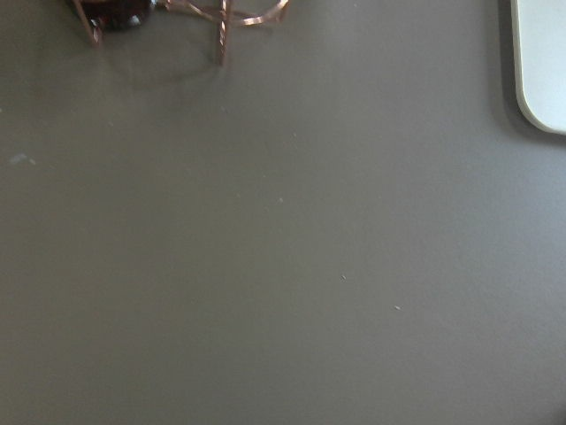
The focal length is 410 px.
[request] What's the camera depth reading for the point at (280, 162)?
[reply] 0.332m
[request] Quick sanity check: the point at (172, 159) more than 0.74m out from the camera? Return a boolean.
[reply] false
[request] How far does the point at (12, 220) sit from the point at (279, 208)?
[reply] 0.188m
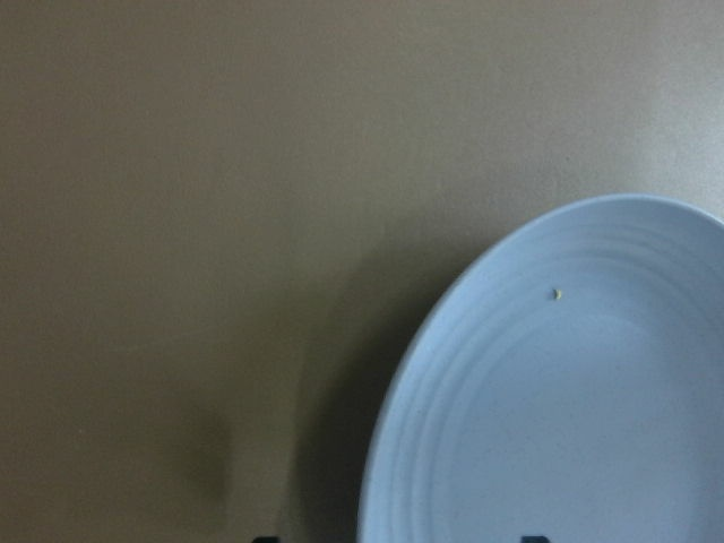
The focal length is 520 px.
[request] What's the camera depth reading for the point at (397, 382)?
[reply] 0.169m
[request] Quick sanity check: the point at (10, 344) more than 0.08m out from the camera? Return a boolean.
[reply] true
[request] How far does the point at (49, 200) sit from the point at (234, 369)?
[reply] 0.076m
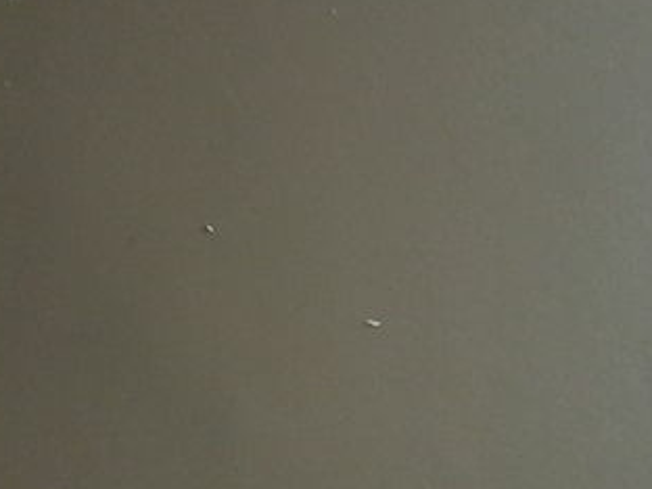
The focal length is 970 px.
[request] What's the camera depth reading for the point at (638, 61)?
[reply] 0.296m
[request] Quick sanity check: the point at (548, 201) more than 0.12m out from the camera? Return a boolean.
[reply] true
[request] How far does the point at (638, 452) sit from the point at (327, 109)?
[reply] 0.133m
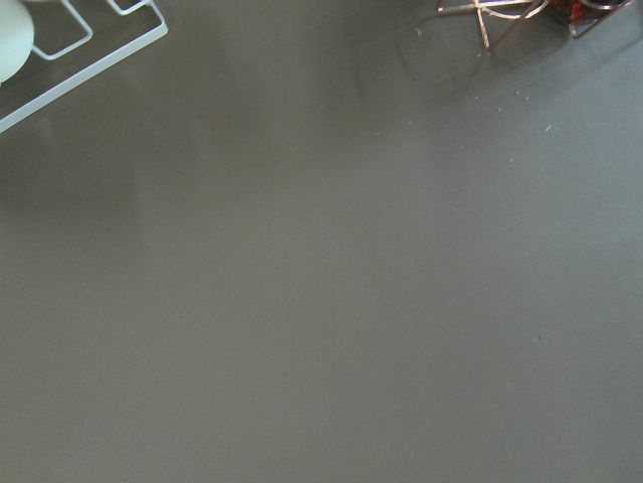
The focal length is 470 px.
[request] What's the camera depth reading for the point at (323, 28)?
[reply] 0.429m
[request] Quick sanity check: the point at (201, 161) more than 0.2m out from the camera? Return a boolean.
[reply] true
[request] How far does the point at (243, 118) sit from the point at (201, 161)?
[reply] 0.054m
